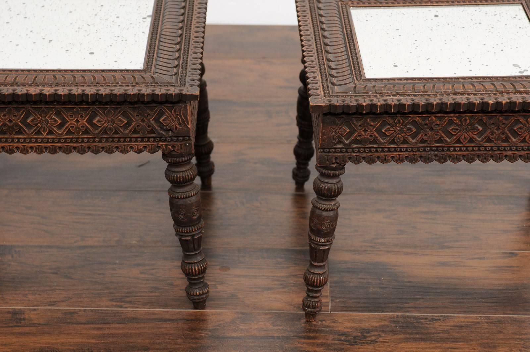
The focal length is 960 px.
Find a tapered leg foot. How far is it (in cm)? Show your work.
Pixel: (321, 235)
Opposite edges: (309, 321), (331, 166)
Size in pixels = √((331 - 309)² + (321 - 166)²) = 157 px
Actual size ≈ 27.0 cm
Depth = focal length × actual size / size in pixels = 960 × 27.0 / 157 = 165.1 cm
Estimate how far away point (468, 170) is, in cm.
217.7
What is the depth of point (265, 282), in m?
1.871
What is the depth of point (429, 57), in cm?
161.7
